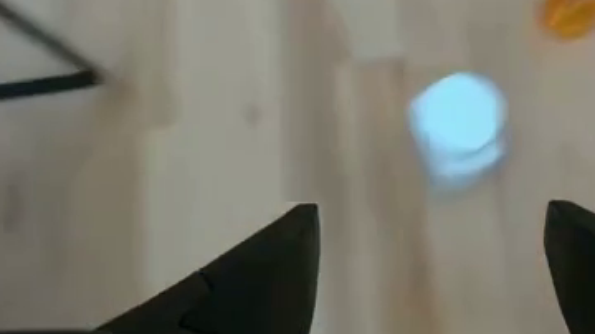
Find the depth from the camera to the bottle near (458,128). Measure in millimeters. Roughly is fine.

Somewhere near 243 mm.

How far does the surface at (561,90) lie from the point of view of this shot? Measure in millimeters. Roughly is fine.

Its depth is about 320 mm.

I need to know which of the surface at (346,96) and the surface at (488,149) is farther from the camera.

The surface at (346,96), I'd say.

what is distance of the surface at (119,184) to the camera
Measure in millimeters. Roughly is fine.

I'd say 361 mm.

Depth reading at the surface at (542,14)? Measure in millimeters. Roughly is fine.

Depth: 332 mm.

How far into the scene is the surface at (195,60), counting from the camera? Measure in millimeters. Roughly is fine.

373 mm, roughly.

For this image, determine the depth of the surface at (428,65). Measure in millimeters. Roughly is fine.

It's 341 mm away.

